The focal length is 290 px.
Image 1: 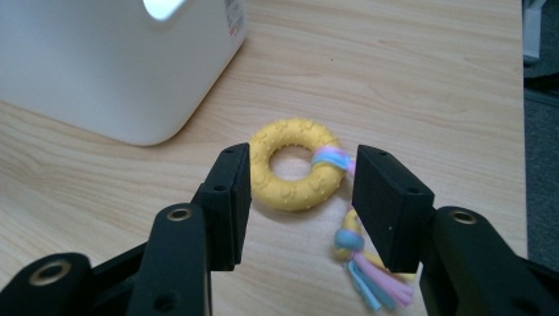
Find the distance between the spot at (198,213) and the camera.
~7.0 centimeters.
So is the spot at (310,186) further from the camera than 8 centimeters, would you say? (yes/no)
Yes.
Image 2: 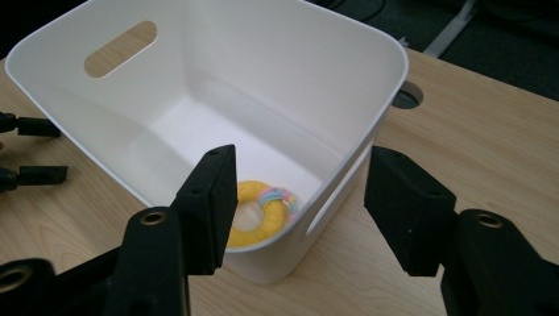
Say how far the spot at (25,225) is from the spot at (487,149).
~50.0 centimeters.
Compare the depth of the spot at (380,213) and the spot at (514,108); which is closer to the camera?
The spot at (380,213).
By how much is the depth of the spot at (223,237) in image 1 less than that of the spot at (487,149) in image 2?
23.1 centimeters.
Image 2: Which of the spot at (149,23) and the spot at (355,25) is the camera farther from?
The spot at (149,23).
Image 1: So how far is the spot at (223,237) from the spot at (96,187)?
~17.9 centimeters.
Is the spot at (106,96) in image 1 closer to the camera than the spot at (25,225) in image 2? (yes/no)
Yes.
